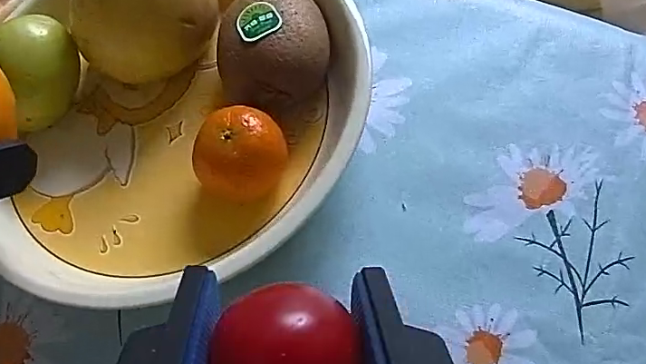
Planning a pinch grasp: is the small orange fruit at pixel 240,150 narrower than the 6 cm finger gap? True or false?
true

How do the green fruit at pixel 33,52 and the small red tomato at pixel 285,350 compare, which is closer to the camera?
The small red tomato is in front.

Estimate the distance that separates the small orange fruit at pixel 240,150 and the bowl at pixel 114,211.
They're about 7.0 cm apart.

